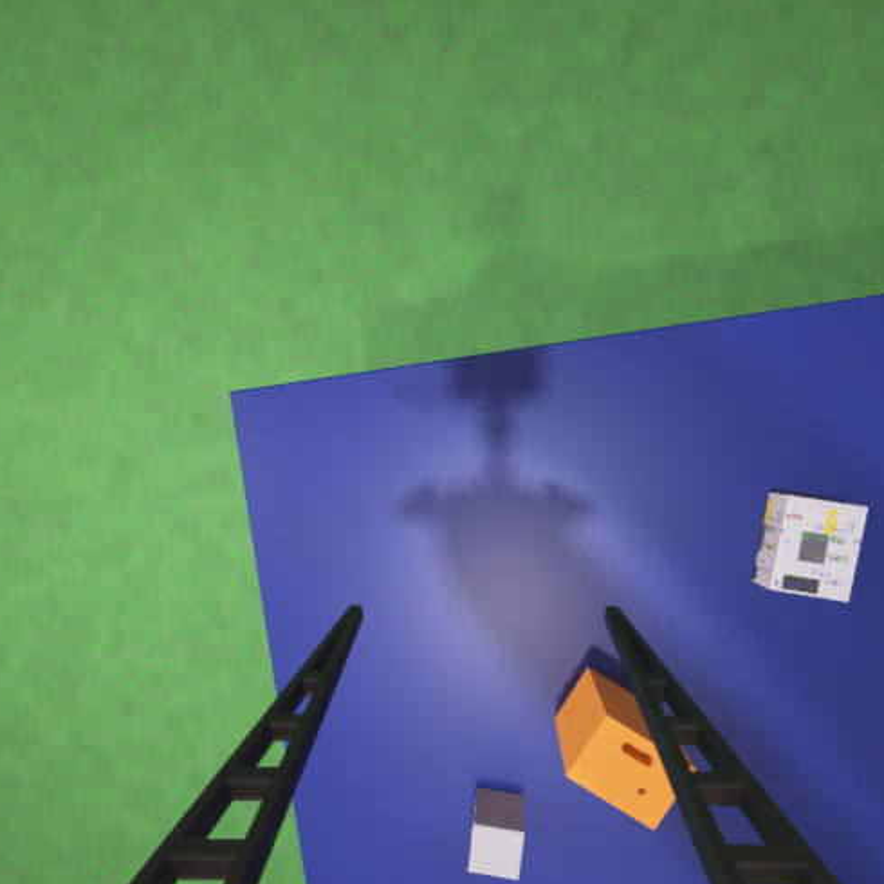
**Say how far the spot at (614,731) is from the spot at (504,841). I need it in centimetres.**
12

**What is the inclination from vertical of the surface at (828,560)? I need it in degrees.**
90

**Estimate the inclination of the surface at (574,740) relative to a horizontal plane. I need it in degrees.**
90

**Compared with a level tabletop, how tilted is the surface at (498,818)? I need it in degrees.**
89

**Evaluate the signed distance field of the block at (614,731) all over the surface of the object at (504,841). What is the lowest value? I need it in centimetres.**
6

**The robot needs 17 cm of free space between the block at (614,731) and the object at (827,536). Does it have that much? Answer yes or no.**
No

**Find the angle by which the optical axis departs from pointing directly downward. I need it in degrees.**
9

